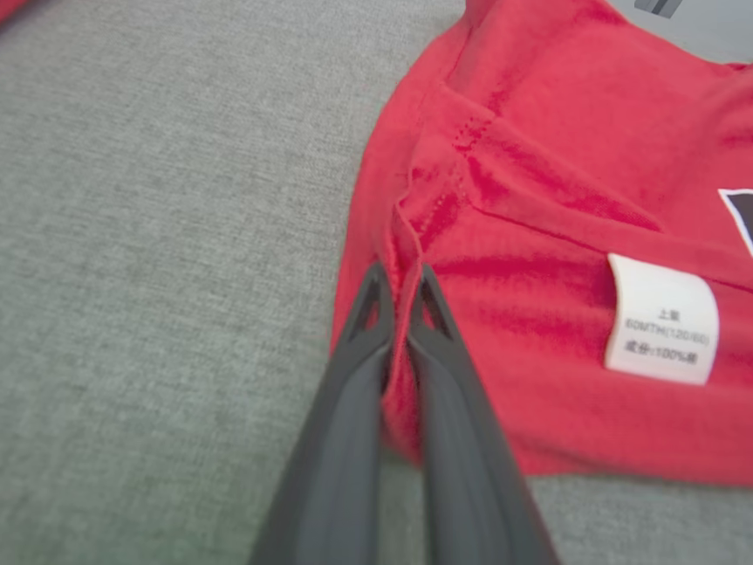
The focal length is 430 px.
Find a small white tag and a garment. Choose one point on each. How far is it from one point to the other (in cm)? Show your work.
Small white tag: pixel (668, 327), depth ≈ 10.7 cm
Garment: pixel (575, 146), depth ≈ 15.6 cm
Difference across the image ≈ 5.7 cm
Depth difference = 15.6 - 10.7 = 4.9 cm
Total distance = √(difference across the image² + depth difference²) = √(5.7² + 4.9²) = 7.5 cm
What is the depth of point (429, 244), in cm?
11.4
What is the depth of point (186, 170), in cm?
12.6
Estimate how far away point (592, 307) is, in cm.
11.5
